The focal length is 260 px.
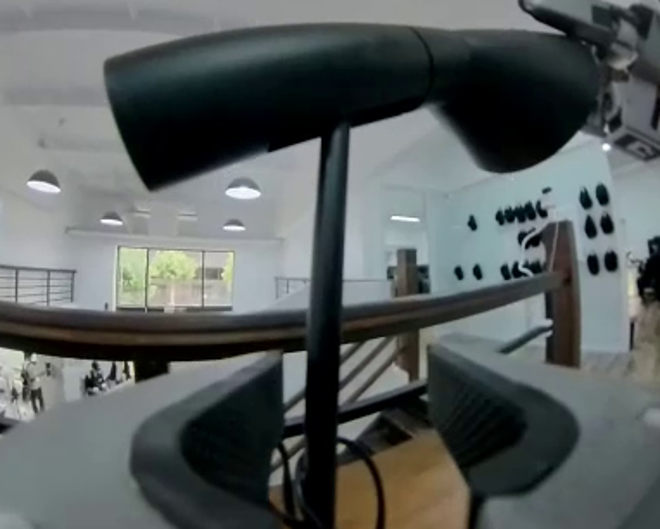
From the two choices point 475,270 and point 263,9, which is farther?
point 475,270

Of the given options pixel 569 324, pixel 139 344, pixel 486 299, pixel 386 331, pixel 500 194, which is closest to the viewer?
pixel 139 344

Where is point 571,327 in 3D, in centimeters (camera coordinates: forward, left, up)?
(114.7, -134.5, -41.2)

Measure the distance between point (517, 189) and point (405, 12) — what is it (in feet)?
9.74

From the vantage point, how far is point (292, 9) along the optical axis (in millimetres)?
2255

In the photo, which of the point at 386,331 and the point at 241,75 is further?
the point at 386,331

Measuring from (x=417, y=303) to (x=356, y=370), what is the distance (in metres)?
1.90

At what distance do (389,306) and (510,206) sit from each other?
4003 mm

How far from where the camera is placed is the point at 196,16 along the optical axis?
2227 millimetres

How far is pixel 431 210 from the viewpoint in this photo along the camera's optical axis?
15.190 feet

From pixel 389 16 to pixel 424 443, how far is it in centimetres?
392.3

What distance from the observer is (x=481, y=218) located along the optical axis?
12.924 feet

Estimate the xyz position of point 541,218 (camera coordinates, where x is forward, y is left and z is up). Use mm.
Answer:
(2987, -2978, 557)

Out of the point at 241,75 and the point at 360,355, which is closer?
the point at 241,75

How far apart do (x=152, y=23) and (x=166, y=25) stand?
196mm

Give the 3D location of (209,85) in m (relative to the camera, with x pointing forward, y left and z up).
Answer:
(0.077, 0.045, 0.063)

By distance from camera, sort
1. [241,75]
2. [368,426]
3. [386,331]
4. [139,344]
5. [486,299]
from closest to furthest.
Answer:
1. [241,75]
2. [139,344]
3. [386,331]
4. [486,299]
5. [368,426]

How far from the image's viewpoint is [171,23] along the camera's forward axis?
7.406ft

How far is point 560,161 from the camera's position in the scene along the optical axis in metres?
2.60

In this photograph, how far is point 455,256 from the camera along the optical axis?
4.52 meters

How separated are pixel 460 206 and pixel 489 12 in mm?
3266

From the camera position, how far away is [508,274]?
3563 mm

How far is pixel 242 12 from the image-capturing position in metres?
2.26
